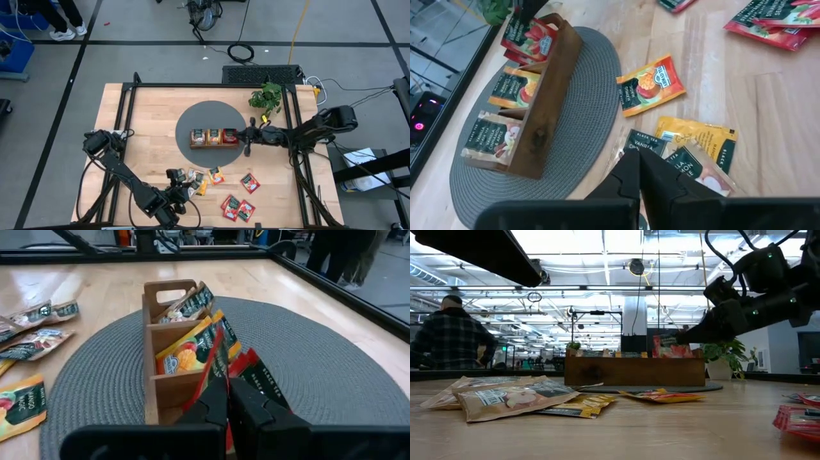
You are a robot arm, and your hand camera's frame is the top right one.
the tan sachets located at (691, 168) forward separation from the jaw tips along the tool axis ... 5.6 cm
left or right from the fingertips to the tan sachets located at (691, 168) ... Right
